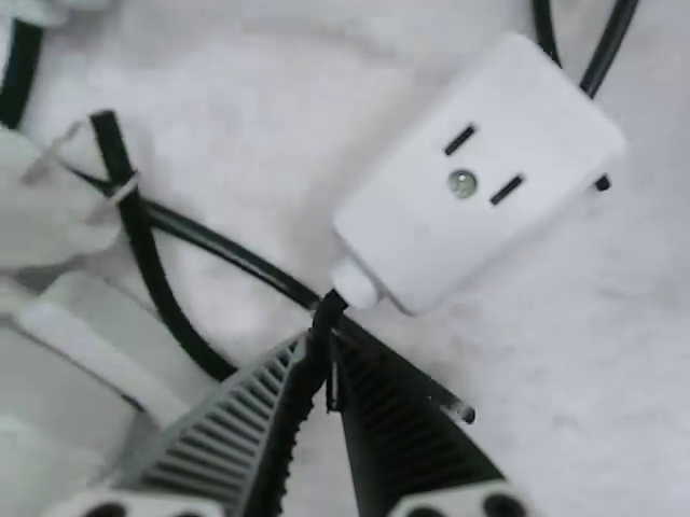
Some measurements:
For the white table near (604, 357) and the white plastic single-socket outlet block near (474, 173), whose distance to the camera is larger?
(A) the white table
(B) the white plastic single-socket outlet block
(A)

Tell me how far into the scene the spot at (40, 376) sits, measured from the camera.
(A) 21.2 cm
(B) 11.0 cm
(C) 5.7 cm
(B)

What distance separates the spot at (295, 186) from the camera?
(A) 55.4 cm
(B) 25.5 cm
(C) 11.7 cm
(C)

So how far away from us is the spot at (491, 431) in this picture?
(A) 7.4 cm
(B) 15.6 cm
(B)

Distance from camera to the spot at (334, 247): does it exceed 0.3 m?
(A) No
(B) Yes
(A)

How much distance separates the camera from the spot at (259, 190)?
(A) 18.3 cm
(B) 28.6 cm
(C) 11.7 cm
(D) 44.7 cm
(C)

